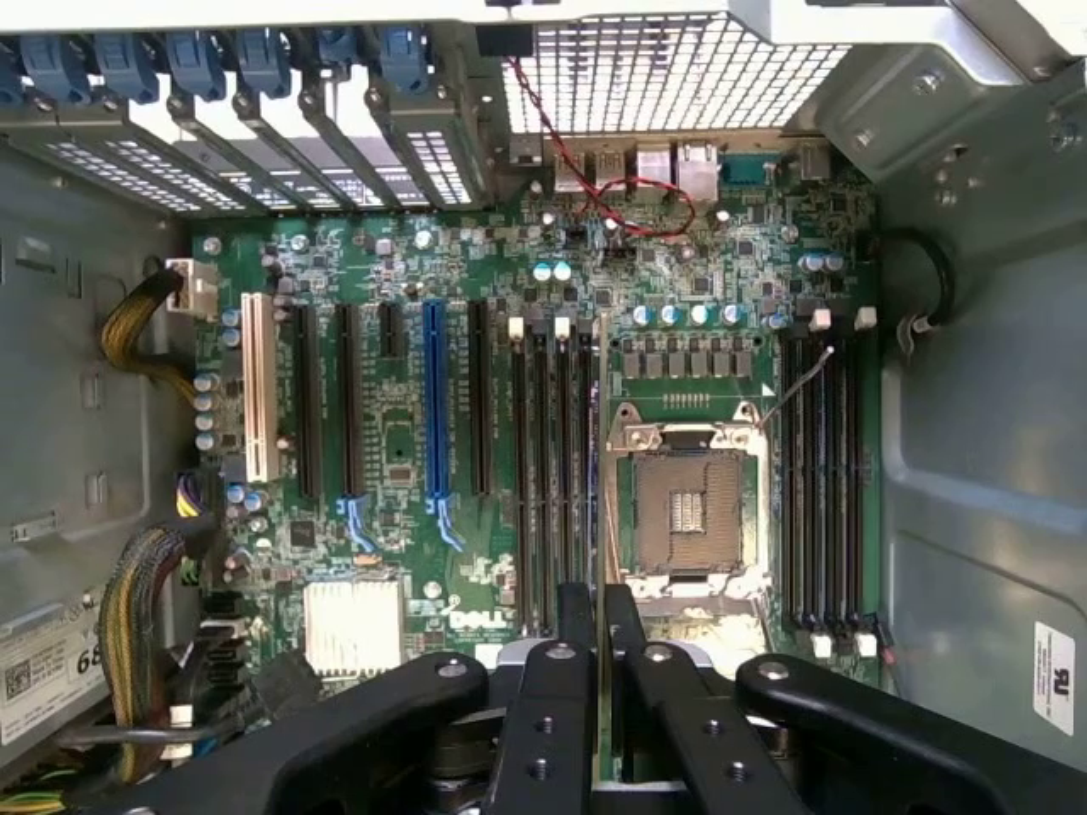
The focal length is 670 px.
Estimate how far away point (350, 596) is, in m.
0.31
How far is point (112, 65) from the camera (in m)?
0.19
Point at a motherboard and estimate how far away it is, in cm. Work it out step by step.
Position in the image: (466, 411)
Opposite edges: (197, 426), (876, 417)
Size in pixels = √((876 - 197)² + (426 - 417)²) = 679 px
Physical size ≈ 31.6 cm
Depth = focal length × physical size / size in pixels = 670 × 31.6 / 679 = 31.2 cm
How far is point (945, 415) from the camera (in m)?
0.27
